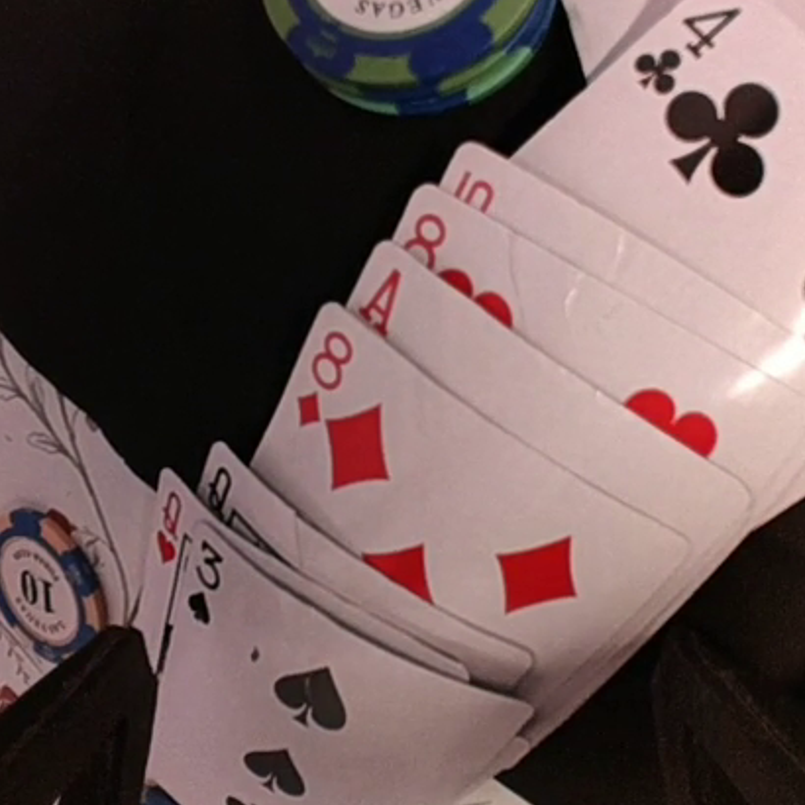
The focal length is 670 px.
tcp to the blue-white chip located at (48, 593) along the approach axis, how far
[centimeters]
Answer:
The blue-white chip located at (48, 593): 3.0 cm.
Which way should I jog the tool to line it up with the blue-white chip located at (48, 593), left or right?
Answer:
Left, as far as I can tell.
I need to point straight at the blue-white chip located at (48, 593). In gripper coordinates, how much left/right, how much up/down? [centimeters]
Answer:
Go 8.2 cm left and 2.4 cm down.
